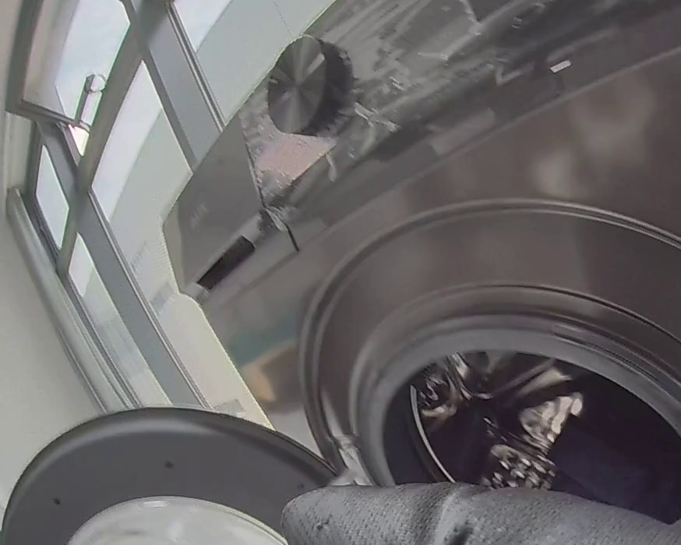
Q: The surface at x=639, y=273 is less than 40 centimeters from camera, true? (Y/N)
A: Y
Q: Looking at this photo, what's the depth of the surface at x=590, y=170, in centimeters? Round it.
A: 16 centimeters from the camera.
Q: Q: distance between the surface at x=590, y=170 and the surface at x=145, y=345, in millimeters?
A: Best guess: 2914 millimeters.
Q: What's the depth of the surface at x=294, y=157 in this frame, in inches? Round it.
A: Approximately 11 inches.
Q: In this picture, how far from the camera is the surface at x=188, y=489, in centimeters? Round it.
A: About 35 centimeters.
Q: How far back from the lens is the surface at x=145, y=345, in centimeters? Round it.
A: It's 266 centimeters away.
